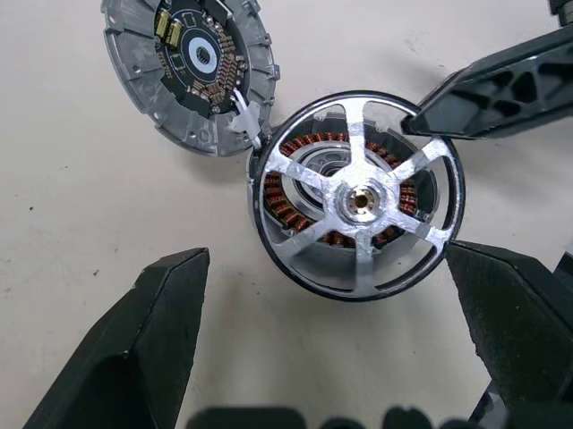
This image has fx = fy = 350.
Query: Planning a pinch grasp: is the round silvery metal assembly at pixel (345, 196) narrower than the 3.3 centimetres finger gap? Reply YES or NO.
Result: NO.
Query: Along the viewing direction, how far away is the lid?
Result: Approx. 14.1 centimetres.
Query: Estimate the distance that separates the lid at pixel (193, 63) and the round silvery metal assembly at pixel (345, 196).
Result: Approx. 8.2 centimetres.
